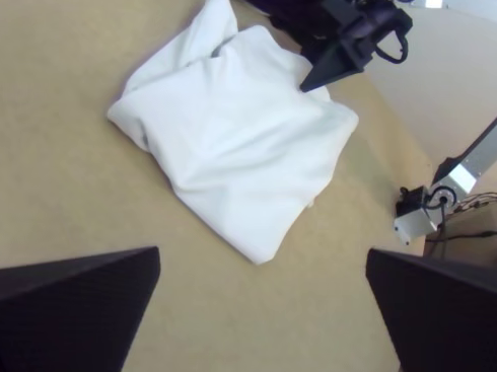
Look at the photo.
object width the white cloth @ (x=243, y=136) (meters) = 0.242
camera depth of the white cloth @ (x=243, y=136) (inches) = 15.1
